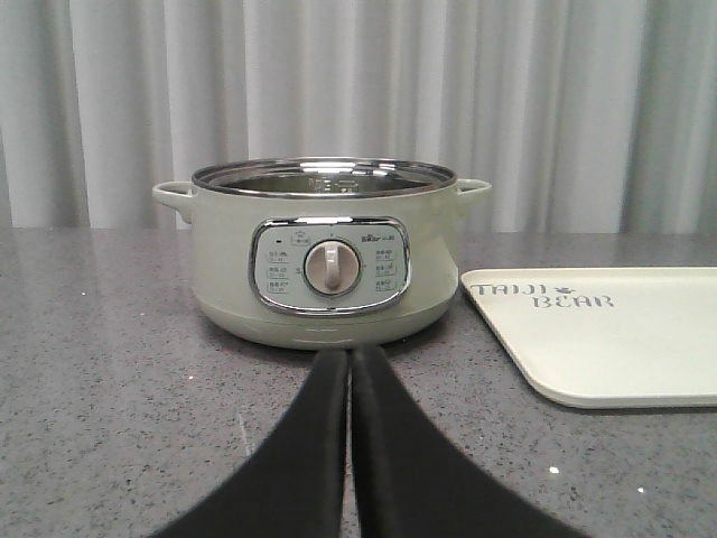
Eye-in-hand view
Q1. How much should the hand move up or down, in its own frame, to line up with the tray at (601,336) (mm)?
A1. It's 174 millimeters down.

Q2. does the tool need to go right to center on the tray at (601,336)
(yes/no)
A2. yes

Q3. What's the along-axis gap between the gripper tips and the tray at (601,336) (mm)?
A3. About 306 millimeters, forward only.

